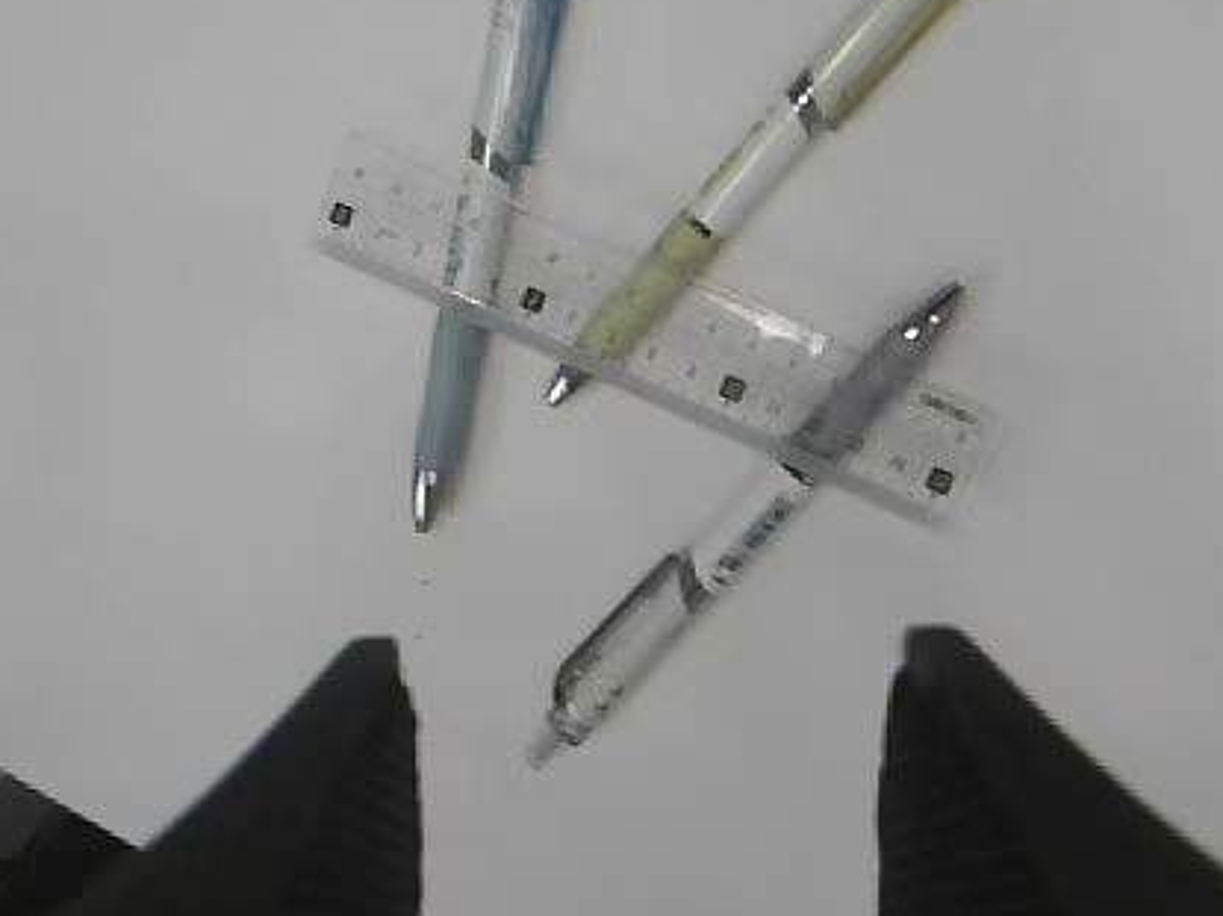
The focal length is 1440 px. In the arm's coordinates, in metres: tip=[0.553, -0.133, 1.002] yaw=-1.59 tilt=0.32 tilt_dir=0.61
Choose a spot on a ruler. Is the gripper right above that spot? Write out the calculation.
Ruler: at (655, 325)
Spot straight below the gripper: (798, 325)
Offset right in the image: about -0.032 m
Offset up in the image: about -0.001 m
Image right, in the arm's axes = (cos(yaw), sin(yaw)) = (cos(-1.59), sin(-1.59)) = (-0.019, -1.000)
Image up, in the arm's axes = (-sin(yaw), cos(yaw)) = (1.000, -0.019)
Move = offset right * image right + offset up * image up = -0.032 * (-0.019, -1.000) + (-0.001) * (1.000, -0.019) = (0.000, 0.032) m
New position = tip + move = (0.553, -0.133) + (0.000, 0.032) = (0.553, -0.101) m
Length of the move = sqrt(0.000^2 + 0.032^2) = 0.032 m
Lined up (within 0.02 m)? 0.032 >= 0.02, so no
